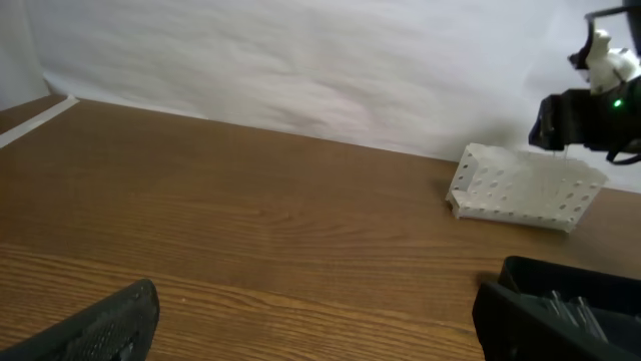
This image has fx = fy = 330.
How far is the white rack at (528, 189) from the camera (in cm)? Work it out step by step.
Actual size ~ 18.6 cm
Edge pixels: (453, 179), (593, 199)
Apparent size = sqrt((593 - 453)**2 + (199 - 179)**2) = 141 px
Depth = focal length * actual size / apparent size = 330 * 18.6 / 141 = 43.5 cm
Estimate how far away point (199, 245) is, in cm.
34.4
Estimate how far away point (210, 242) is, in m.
0.35
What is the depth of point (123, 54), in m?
0.59
